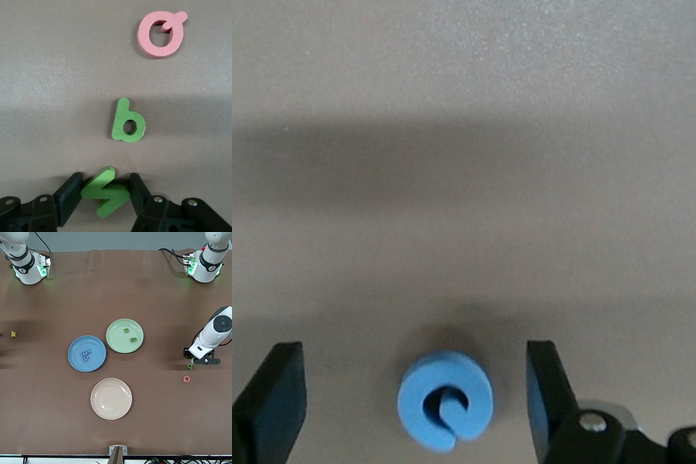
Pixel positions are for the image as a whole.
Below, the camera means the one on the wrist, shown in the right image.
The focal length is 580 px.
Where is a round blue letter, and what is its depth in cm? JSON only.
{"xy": [444, 404], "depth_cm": 19.1}
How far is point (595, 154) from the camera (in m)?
0.185
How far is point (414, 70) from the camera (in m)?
0.183
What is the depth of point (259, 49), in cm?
18.4
